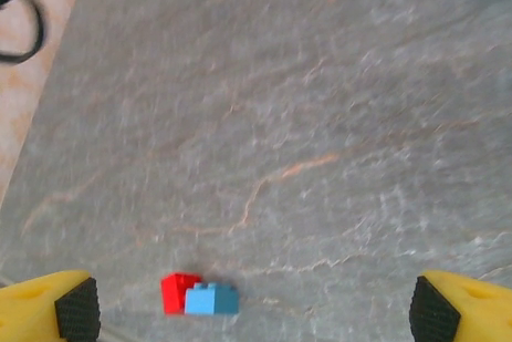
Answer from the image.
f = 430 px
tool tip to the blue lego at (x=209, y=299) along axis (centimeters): 18.5
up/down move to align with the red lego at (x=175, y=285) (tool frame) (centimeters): 21.4 down
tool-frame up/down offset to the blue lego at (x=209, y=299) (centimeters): 20.6 down
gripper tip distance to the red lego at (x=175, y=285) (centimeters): 30.6
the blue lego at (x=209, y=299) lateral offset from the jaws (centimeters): 3.5 left
